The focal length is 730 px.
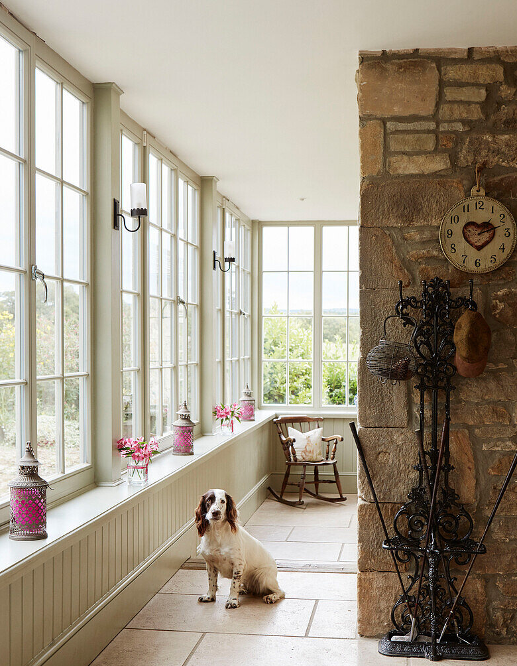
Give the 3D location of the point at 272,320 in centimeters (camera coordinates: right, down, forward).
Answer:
(15, -14, 815)

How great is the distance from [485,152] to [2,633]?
9.12ft

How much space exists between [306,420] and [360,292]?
4337 millimetres

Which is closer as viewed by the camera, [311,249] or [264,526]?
[264,526]

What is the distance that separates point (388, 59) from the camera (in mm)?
3367

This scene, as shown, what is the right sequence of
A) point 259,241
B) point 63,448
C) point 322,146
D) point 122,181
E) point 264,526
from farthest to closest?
point 259,241 > point 264,526 > point 322,146 > point 122,181 > point 63,448

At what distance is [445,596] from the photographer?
3.26 m

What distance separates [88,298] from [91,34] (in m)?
1.26

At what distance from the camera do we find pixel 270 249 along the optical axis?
26.7 feet

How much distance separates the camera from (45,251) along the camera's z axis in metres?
3.26

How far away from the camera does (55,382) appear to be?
3366 mm

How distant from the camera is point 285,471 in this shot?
7.63 metres

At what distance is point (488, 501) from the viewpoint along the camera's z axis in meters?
3.28

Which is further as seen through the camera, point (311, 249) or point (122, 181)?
point (311, 249)

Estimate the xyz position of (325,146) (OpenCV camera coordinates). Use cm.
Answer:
(45, -127, 496)

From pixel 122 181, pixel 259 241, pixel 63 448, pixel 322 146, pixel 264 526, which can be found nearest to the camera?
pixel 63 448

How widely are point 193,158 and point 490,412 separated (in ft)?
9.84

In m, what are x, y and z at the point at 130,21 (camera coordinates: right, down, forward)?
(-0.53, -1.30, 3.04)

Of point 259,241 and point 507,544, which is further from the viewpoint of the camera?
point 259,241

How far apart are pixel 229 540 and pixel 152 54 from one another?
2418 mm

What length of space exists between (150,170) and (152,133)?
0.23m

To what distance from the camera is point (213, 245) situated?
606 centimetres

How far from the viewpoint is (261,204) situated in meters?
7.10
